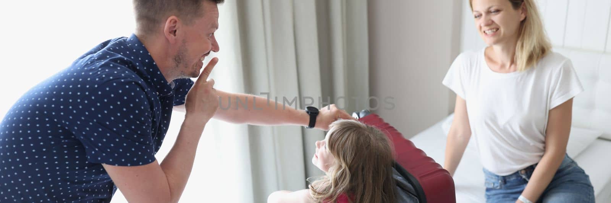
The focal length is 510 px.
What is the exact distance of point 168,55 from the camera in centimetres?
130

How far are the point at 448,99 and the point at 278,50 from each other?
1.14 m

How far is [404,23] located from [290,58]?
0.85 meters

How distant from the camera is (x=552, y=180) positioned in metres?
1.96

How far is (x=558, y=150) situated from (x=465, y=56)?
513mm

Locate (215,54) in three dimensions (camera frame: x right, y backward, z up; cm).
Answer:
(-39, -223, 21)

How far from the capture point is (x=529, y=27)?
1.88 metres

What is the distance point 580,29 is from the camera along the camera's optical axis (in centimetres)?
254

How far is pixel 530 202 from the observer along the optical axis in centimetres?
187

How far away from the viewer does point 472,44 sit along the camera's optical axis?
2881 millimetres

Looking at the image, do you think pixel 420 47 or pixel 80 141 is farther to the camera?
pixel 420 47

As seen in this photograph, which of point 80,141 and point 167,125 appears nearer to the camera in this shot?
point 80,141

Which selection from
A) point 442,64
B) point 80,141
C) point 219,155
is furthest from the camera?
point 442,64

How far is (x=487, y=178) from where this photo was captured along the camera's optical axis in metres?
2.08

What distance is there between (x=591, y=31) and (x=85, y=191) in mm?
2379

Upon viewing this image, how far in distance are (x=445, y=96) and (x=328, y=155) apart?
5.58 feet

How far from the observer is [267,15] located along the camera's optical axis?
2.36 meters

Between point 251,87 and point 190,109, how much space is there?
1.16 m

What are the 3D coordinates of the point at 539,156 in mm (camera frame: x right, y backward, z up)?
(889, -1942, -209)

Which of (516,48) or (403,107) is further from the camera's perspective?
(403,107)

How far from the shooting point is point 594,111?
260 cm

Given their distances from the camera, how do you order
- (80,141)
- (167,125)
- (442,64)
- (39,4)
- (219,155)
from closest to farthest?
1. (80,141)
2. (167,125)
3. (39,4)
4. (219,155)
5. (442,64)

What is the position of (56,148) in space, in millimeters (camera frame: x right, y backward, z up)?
(-588, -1205, -111)
